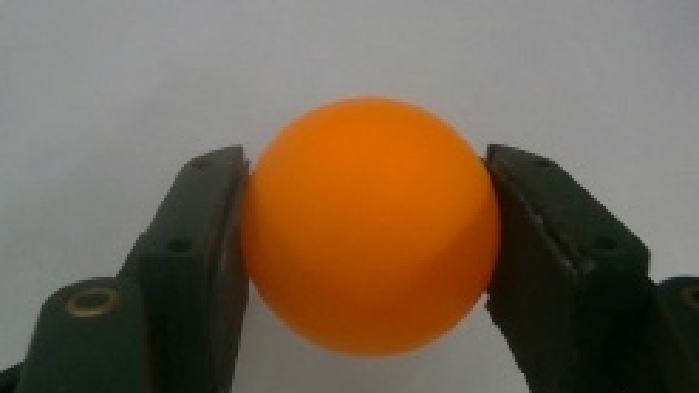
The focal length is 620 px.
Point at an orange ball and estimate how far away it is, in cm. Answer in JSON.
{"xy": [369, 227], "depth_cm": 7.2}
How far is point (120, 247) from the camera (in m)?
0.137
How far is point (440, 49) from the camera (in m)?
0.189
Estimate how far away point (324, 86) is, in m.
0.171
